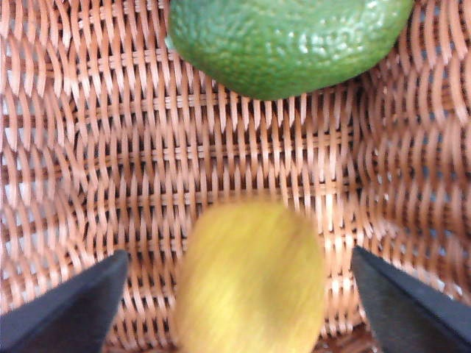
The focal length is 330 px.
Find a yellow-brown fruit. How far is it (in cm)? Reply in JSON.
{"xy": [250, 282], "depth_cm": 11.3}
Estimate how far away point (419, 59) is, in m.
0.117
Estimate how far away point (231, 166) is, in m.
0.159
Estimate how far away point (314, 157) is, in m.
0.159
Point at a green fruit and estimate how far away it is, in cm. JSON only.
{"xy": [287, 44], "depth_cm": 10.7}
